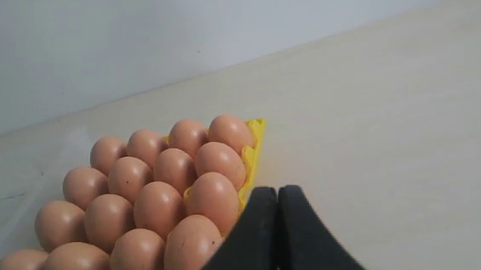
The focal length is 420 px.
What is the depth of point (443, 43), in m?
0.567
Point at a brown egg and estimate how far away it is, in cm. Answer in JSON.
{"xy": [139, 250], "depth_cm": 30.4}
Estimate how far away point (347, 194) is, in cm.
38.1
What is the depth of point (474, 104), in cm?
44.0
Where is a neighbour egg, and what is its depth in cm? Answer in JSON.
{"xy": [216, 157], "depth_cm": 36.8}
